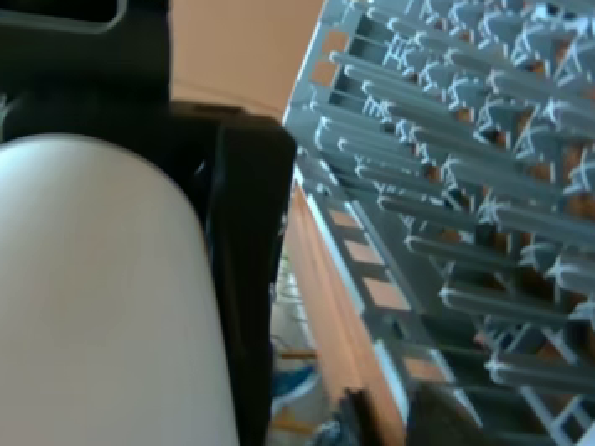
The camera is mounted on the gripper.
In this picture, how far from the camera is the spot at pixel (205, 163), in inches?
5.4 in
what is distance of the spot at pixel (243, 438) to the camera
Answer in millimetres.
91 mm
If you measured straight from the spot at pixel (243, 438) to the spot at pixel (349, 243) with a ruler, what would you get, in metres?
0.336 m
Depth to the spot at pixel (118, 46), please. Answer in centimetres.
12.6 cm
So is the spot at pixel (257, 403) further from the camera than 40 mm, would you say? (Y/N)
Y
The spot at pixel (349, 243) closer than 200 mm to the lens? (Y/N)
N
